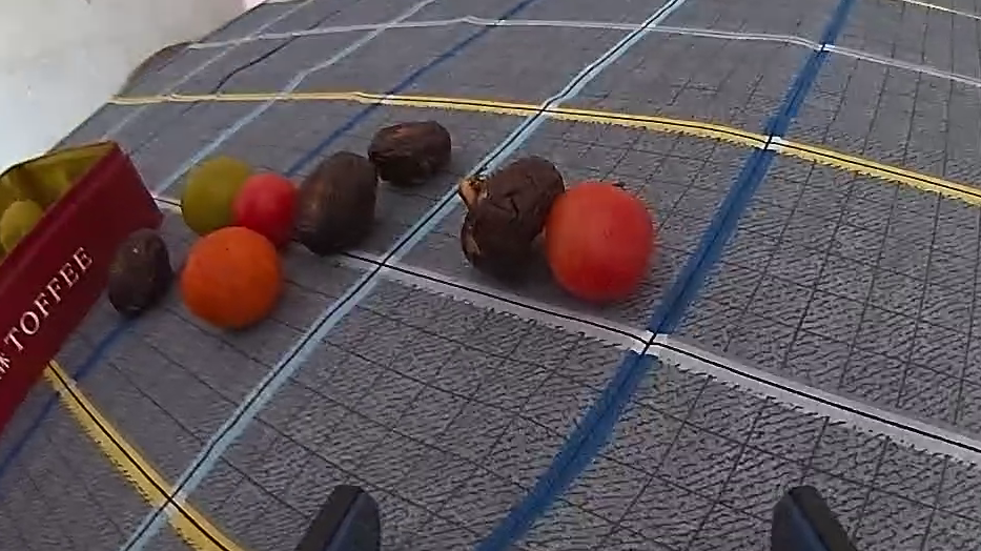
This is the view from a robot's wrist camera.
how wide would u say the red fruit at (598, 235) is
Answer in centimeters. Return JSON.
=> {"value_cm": 3.1}
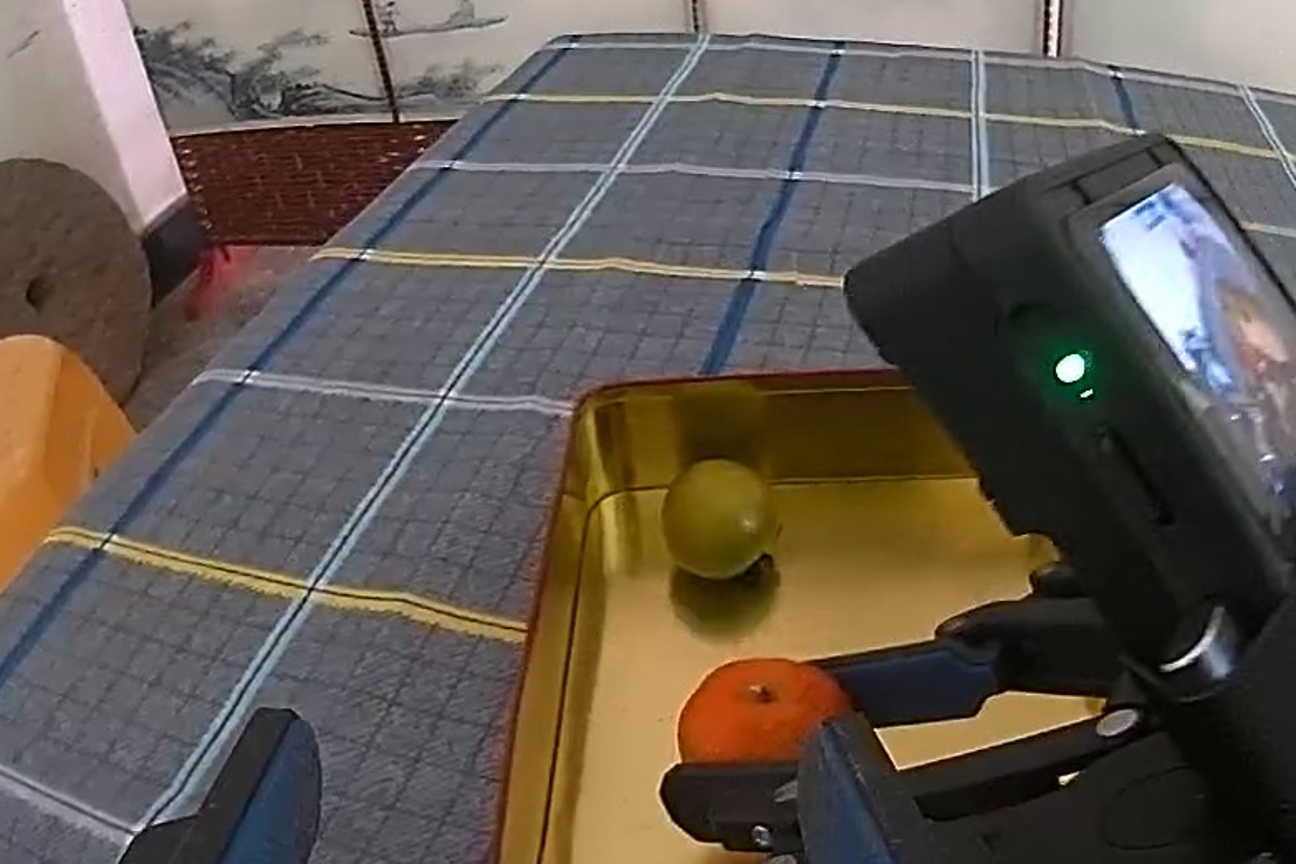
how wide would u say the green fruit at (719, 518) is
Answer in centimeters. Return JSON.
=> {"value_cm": 3.6}
